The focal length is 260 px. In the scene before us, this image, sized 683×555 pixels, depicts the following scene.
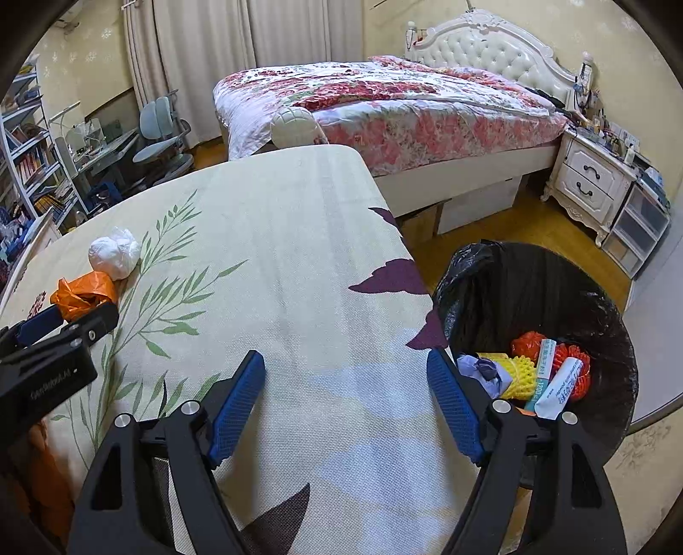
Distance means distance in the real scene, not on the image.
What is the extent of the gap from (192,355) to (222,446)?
73 millimetres

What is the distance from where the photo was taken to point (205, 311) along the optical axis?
140mm

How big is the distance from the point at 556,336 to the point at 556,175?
5.162 feet

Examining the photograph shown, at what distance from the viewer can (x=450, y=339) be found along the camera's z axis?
0.210 metres

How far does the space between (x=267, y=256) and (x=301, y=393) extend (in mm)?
93

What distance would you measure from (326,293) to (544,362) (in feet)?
0.833

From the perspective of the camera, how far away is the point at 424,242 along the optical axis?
1.093 metres

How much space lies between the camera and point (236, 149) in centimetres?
49.1

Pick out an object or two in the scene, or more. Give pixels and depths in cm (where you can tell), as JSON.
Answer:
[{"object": "bed", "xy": [384, 98], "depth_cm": 54.9}, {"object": "bluish scrap", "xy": [480, 369], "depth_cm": 21.2}, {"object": "bin", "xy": [606, 312]}, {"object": "white tube", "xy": [561, 389]}, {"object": "yellow foam net", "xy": [519, 372]}]

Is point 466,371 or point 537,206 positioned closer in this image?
point 466,371

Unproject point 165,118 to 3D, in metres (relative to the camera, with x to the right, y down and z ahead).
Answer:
(-1.554, -1.460, 1.515)

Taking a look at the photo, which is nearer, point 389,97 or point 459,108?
point 389,97

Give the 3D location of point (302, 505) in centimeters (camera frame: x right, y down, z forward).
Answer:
(-1.8, 9.0, 7.9)

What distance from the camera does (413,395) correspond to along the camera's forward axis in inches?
4.34

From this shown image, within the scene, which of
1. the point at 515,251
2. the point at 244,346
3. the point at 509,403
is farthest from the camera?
the point at 515,251

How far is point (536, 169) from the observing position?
1103 millimetres

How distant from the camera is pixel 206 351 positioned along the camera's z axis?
0.406ft

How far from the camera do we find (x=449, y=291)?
215mm
